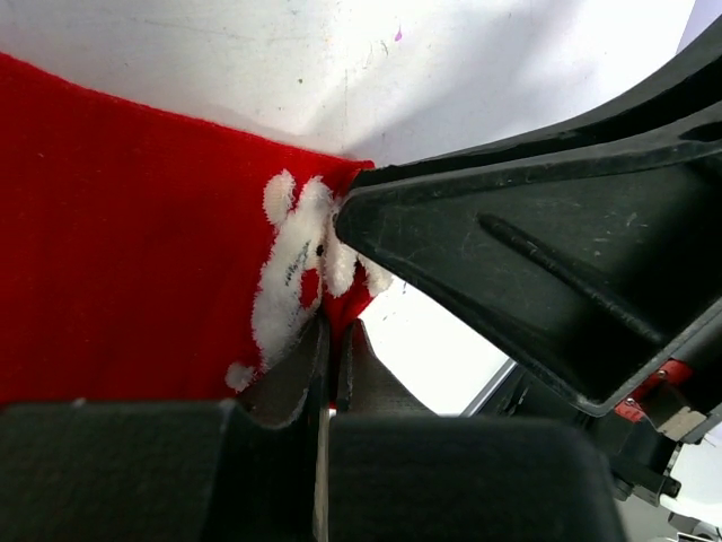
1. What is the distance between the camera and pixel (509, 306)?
108 millimetres
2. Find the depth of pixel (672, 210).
92 millimetres
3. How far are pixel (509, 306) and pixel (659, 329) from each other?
32 millimetres
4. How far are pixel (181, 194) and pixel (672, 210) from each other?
104 millimetres
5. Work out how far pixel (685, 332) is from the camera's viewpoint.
93 millimetres
